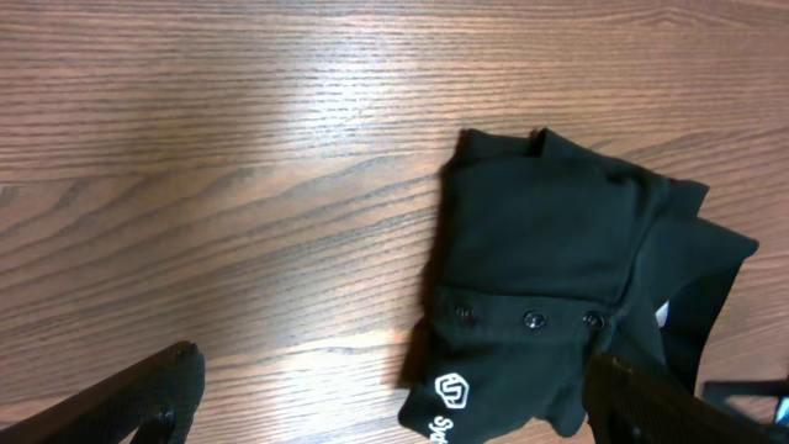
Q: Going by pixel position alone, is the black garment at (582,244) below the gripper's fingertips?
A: no
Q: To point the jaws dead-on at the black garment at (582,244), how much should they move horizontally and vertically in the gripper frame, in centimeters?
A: right: 11.8; down: 5.1
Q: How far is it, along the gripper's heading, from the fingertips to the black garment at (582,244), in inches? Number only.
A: 5.9
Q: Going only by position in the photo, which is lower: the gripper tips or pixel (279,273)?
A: the gripper tips
